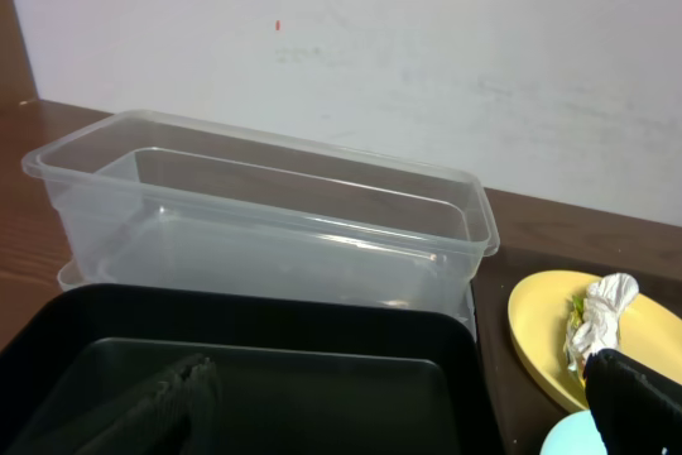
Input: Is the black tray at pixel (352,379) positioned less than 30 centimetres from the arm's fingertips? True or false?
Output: True.
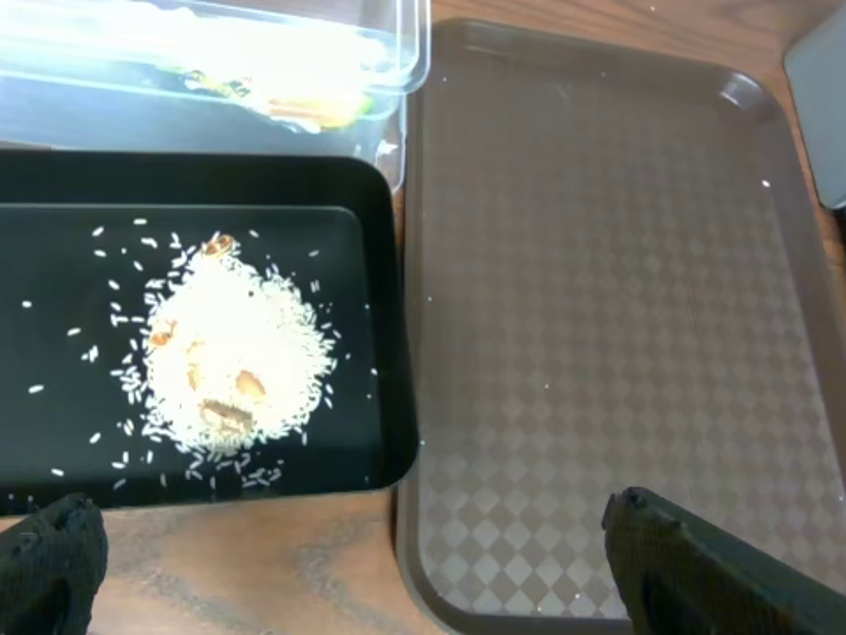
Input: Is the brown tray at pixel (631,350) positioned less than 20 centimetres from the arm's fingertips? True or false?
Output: False.
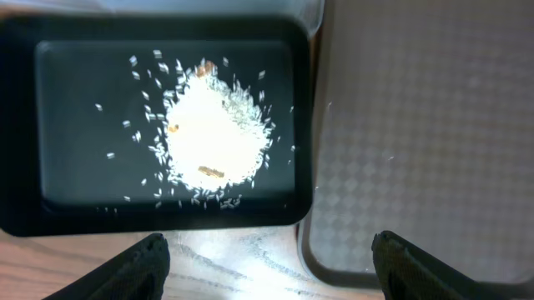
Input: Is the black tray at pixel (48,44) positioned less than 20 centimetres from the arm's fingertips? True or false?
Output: False.
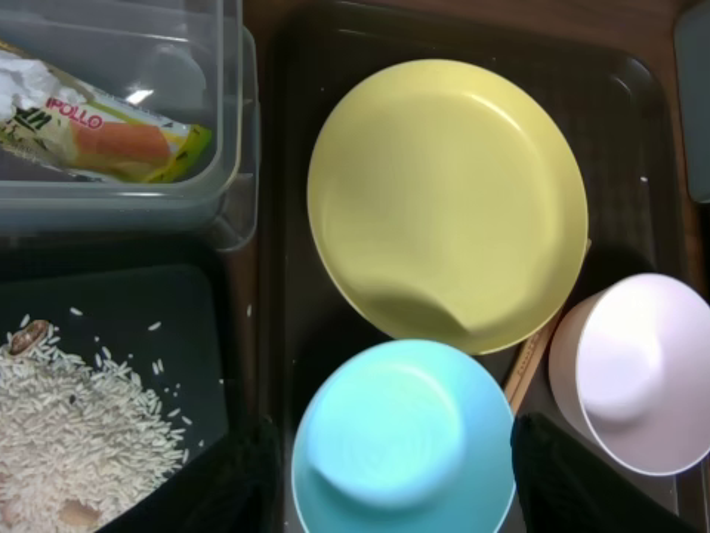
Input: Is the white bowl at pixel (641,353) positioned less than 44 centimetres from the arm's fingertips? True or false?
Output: True.
